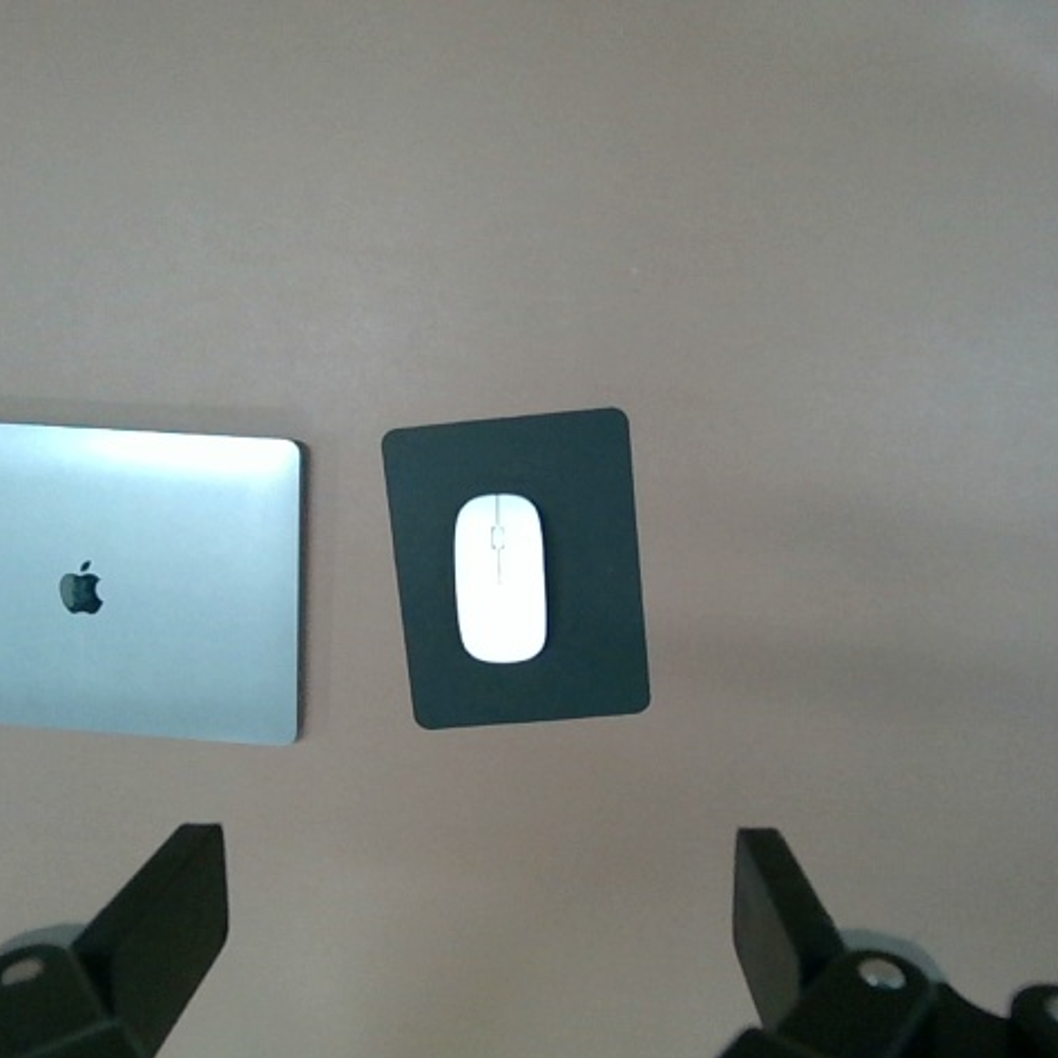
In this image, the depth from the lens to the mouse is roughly 566 mm.
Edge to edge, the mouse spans 57 mm.
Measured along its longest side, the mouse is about 113 mm.
